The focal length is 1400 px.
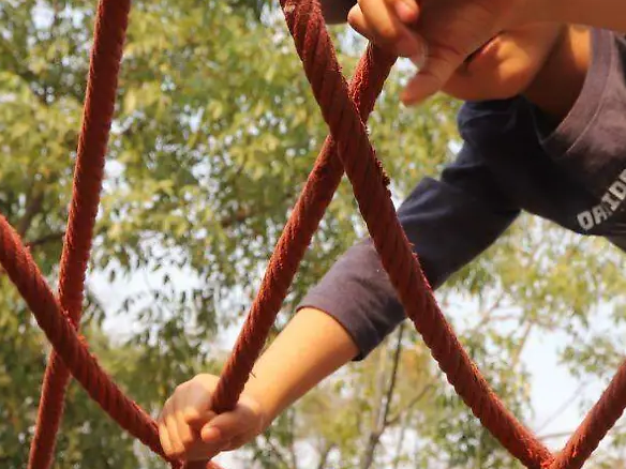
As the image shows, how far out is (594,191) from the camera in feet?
3.98

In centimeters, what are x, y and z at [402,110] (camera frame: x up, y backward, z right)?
(46, -526, 34)

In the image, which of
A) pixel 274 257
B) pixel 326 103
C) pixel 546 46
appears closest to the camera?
pixel 326 103

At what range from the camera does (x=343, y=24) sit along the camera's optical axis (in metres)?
1.09

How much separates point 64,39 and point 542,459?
14.4 ft

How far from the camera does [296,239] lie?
77 centimetres

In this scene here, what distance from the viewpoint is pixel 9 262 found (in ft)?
2.79

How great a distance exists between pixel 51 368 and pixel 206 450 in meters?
0.13

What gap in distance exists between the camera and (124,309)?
501cm

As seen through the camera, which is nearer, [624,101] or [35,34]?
[624,101]

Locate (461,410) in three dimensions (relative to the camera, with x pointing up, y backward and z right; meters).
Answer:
(-0.77, -6.05, 0.65)

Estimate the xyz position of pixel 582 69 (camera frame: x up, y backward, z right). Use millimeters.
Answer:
(144, -1200, 233)

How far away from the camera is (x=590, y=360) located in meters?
6.87

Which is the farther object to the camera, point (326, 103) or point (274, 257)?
point (274, 257)

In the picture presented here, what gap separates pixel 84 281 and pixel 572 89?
1.53 feet

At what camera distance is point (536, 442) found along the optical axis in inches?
35.7

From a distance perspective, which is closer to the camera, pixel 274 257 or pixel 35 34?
pixel 274 257

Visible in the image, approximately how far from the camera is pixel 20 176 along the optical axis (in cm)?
463

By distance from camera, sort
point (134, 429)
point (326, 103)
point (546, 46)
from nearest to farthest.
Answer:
point (326, 103), point (134, 429), point (546, 46)

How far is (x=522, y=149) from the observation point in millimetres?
1309

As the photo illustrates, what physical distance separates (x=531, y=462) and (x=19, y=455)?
4068 mm

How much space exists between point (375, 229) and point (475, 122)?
2.23 feet

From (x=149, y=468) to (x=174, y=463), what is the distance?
182 inches
